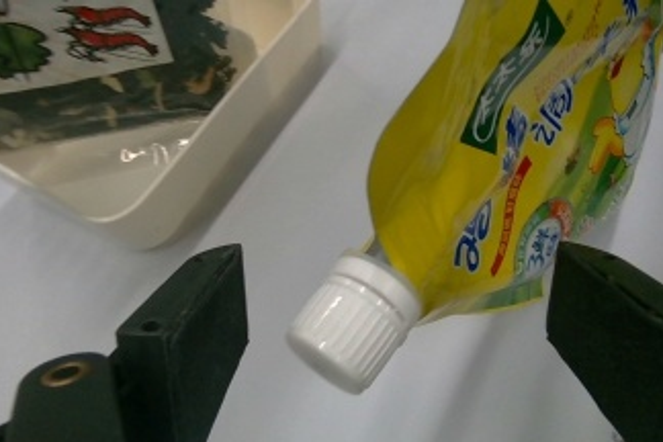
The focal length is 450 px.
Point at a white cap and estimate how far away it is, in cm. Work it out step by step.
Pixel: (352, 322)
Edge pixels: (319, 370), (393, 270)
Apparent size = sqrt((393 - 319)^2 + (370 - 270)^2) = 124 px
Actual size ≈ 2.3 cm
Distance from the camera = focal length * actual size / apparent size = 450 * 2.3 / 124 = 8.3 cm
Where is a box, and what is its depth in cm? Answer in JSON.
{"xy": [111, 193], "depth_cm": 29.0}
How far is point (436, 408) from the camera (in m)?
0.220
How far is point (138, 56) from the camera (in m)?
0.235
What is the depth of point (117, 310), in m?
0.258
